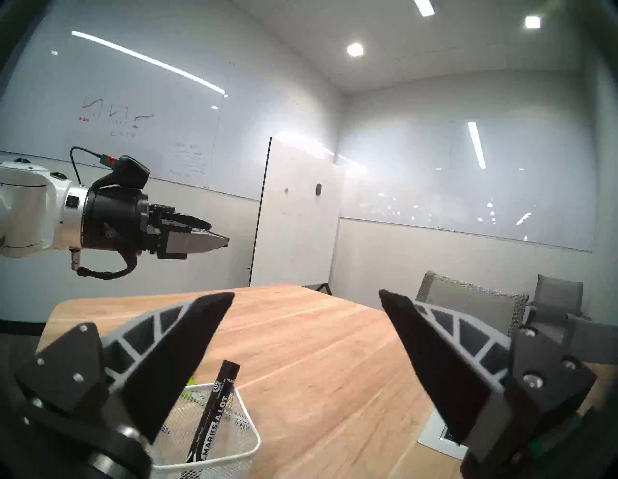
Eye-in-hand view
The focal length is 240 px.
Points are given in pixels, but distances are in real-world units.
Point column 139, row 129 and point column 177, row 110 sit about 0.34 m from each other.
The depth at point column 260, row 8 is 1.90 m.
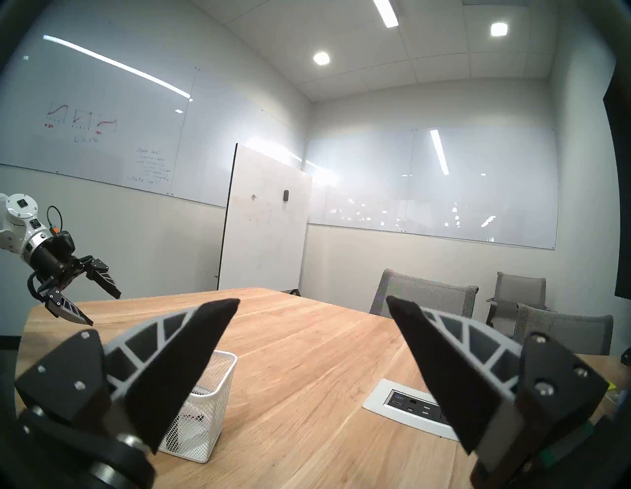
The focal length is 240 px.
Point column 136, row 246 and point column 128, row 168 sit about 0.61 m from each other.
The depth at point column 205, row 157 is 2.18 m.
